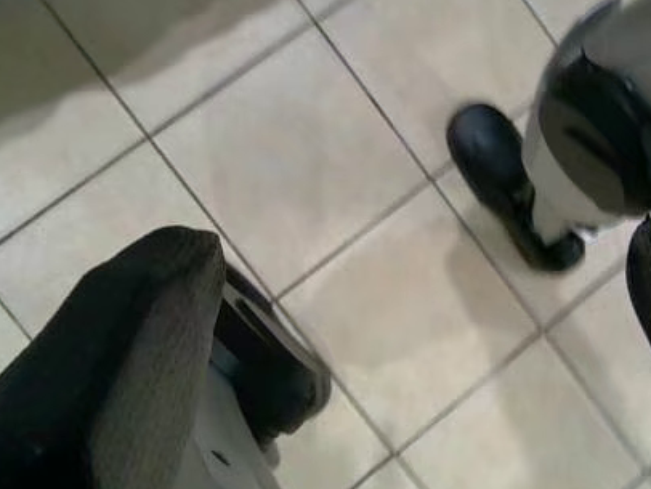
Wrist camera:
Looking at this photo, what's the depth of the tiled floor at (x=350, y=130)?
The camera is 61.7 cm from the tiled floor at (x=350, y=130).
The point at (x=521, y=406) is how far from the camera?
Somewhere near 65.1 cm.
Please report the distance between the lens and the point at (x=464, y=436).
Around 65.0 cm.
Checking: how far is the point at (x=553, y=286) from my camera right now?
Around 64.2 cm.
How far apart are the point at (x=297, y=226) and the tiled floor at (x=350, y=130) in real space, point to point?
Roughly 10.5 cm.
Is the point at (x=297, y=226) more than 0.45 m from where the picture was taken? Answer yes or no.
Yes.
